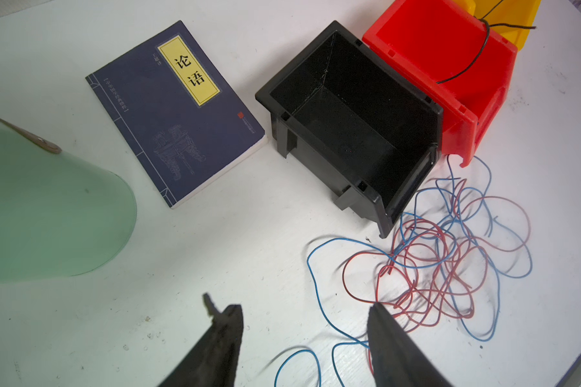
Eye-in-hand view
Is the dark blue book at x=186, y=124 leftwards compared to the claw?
yep

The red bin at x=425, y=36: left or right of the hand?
right

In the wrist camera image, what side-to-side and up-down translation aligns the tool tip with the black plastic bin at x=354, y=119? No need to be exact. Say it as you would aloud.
sixty-three millimetres to the right, thirty-seven millimetres up

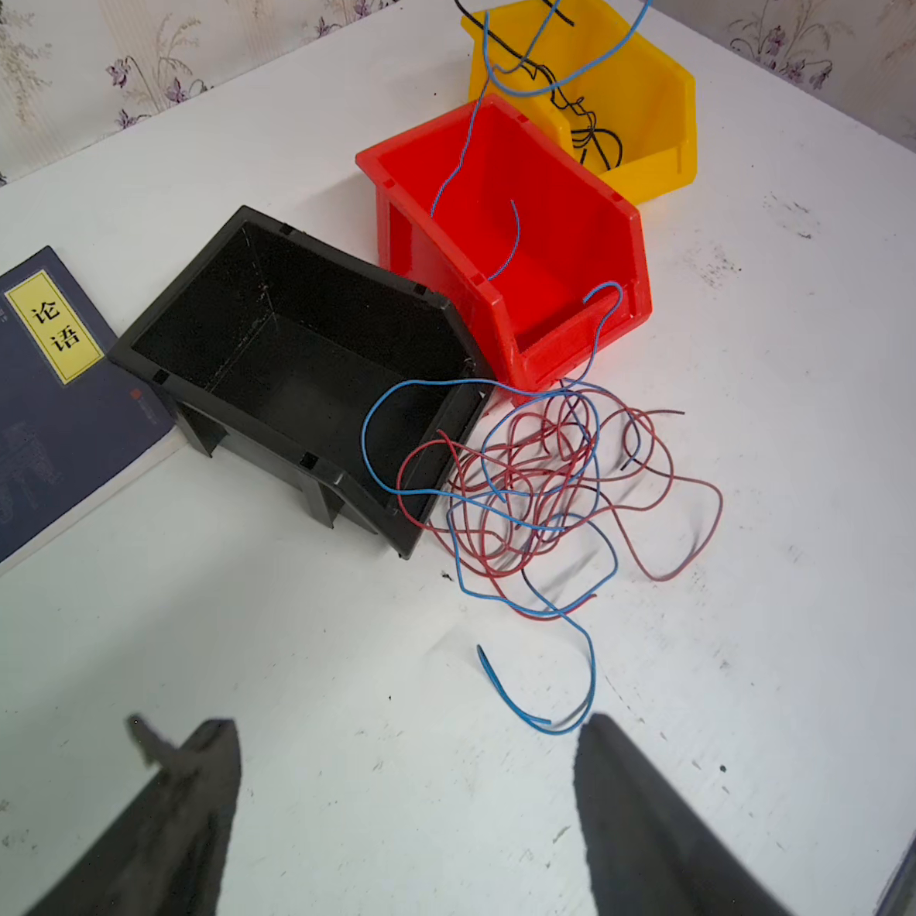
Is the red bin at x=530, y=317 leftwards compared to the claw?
nope

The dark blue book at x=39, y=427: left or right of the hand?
left

